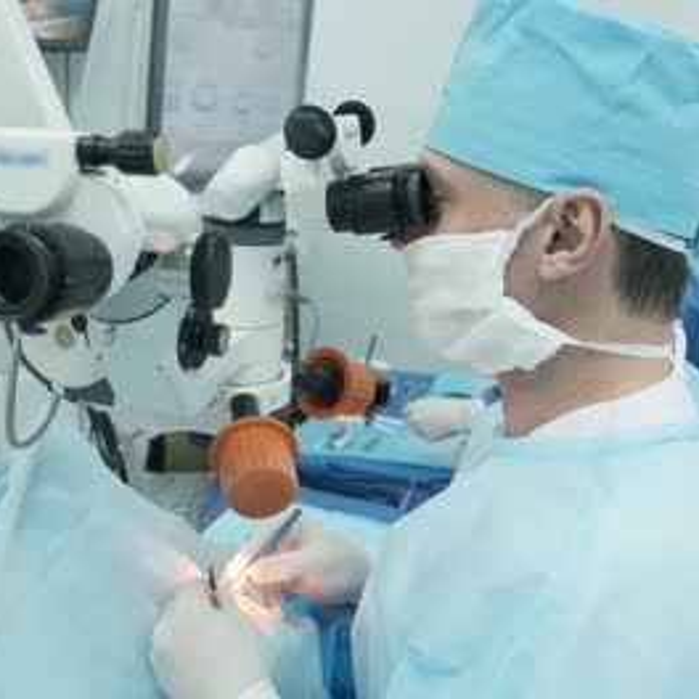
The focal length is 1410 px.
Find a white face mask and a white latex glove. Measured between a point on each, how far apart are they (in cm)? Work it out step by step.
White face mask: at (485, 305), depth ≈ 95.9 cm
White latex glove: at (305, 565), depth ≈ 108.4 cm
Offset in the image plane ≈ 23.1 cm
Depth offset = 108.4 − 95.9 = 12.5 cm
Straight-line distance = √(offset in the image plane² + depth offset²) = √(23.1² + 12.5²) = 26.3 cm
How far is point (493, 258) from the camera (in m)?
0.949
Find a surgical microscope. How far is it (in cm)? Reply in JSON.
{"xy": [141, 274], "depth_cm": 84.5}
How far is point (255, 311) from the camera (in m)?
0.914
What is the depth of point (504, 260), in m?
0.951
